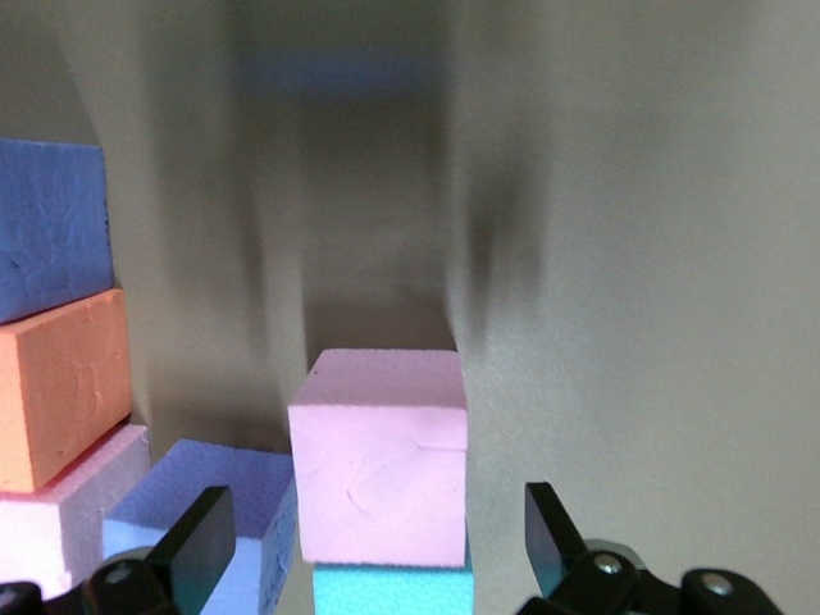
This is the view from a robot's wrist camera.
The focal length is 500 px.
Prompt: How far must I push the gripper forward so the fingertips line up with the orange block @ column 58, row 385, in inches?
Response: 1 inch

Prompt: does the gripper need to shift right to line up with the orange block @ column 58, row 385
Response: no

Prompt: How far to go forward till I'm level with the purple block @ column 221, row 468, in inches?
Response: 2 inches

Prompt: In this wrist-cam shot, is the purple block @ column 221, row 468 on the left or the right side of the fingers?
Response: left

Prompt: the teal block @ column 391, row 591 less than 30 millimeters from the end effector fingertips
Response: no

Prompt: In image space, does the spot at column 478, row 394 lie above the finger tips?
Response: yes

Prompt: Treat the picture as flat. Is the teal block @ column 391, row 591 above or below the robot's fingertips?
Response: below

